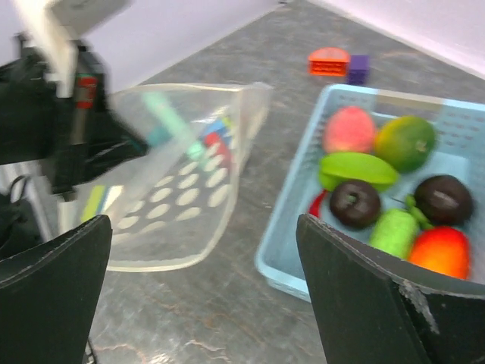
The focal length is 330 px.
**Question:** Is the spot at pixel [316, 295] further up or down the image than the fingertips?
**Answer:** down

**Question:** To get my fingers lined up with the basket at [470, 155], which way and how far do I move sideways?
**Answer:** right: 34.3 centimetres

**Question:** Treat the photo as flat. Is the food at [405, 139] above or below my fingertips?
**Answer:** above

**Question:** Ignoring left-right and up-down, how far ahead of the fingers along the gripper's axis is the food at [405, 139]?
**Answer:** 21.2 centimetres

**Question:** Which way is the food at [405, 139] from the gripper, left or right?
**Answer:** right

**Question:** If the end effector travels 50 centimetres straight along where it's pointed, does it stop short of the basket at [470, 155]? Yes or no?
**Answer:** no

